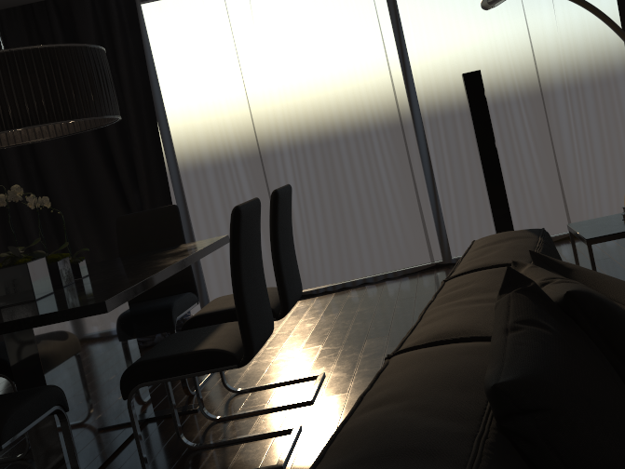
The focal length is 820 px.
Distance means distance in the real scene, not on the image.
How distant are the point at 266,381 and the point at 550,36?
3479 millimetres

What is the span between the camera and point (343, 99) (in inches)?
243

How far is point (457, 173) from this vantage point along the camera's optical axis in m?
6.17

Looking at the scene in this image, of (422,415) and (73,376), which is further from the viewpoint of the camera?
(73,376)

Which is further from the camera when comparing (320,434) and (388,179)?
(388,179)

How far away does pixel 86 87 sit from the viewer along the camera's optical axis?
132 inches

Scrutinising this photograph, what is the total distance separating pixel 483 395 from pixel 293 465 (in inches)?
72.9

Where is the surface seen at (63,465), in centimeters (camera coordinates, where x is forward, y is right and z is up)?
(328, -94, -87)

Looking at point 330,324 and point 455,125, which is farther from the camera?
point 455,125

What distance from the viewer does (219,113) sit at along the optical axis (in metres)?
6.20

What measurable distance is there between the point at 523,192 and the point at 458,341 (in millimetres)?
4735

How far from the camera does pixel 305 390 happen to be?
12.9 feet

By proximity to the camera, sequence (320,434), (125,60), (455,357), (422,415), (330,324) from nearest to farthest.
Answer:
1. (422,415)
2. (455,357)
3. (320,434)
4. (330,324)
5. (125,60)

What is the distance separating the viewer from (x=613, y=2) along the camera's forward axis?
232 inches

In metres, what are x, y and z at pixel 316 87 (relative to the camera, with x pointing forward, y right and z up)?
(6.14, 0.03, 1.11)

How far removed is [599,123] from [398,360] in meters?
4.98

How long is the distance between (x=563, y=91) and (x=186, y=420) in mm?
3753

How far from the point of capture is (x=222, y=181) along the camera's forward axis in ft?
20.6

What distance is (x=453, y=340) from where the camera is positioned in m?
1.62

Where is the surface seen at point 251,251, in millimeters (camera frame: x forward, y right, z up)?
(3110, -227, -62)

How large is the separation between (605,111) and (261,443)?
4047mm

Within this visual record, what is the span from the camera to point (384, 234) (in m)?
6.24

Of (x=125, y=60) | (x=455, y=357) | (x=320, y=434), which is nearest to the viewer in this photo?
(x=455, y=357)
